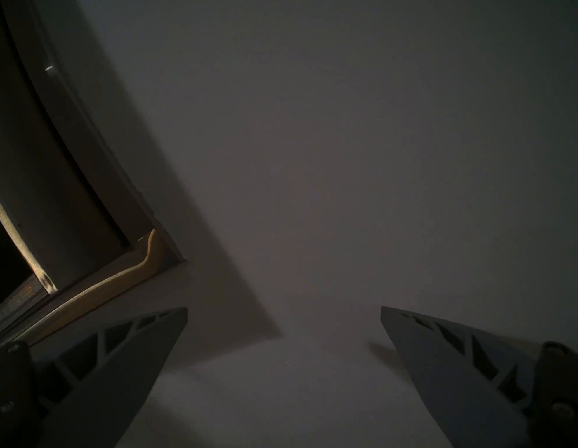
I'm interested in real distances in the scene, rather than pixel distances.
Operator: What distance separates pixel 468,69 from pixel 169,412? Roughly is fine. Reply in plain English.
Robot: The vector from pixel 468,69 to pixel 169,412 has a length of 31 cm.
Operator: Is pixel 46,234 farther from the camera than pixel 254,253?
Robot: No
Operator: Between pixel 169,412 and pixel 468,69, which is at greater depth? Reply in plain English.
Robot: Checking pixel 169,412 against pixel 468,69, the farther from the camera turns out to be pixel 169,412.
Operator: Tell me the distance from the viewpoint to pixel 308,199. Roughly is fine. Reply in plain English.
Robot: The distance from the camera to pixel 308,199 comes out to 15 cm.
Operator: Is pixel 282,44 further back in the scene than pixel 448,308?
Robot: No
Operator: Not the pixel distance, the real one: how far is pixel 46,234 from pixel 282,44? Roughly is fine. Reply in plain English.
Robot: The straight-line distance between pixel 46,234 and pixel 282,44 is 14 cm.
